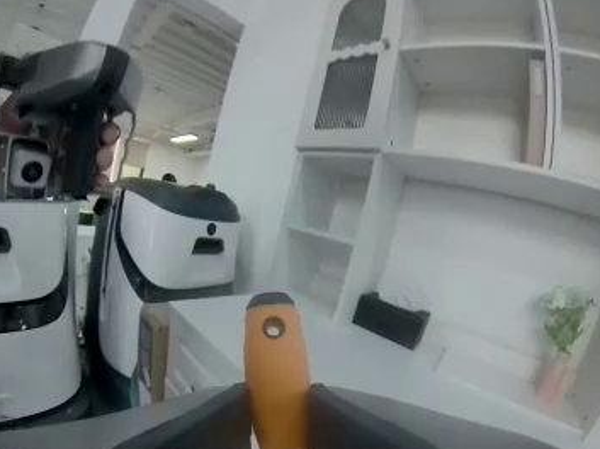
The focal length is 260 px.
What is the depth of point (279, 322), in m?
0.107
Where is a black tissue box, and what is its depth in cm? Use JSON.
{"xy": [398, 325], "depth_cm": 68.7}
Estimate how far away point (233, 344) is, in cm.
51.6
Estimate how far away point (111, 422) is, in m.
0.063
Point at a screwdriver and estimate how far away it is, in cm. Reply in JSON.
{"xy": [277, 369], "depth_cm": 10.2}
